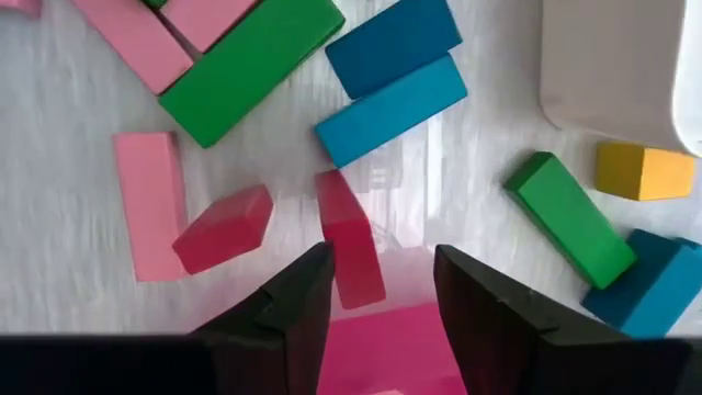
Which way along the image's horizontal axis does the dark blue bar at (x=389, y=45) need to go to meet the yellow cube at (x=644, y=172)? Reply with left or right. right
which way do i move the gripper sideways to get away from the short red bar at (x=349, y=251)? right
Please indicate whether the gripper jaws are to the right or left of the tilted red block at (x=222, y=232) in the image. right
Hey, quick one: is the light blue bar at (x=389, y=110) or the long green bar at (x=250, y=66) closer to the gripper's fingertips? light blue bar
